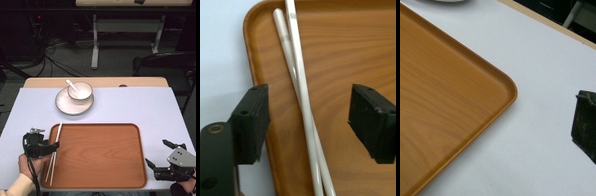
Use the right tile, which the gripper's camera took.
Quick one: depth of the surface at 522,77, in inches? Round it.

13

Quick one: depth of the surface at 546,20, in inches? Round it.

20

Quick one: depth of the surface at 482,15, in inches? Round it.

17

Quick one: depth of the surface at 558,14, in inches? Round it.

74

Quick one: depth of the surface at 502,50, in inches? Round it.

14

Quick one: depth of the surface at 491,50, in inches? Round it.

14

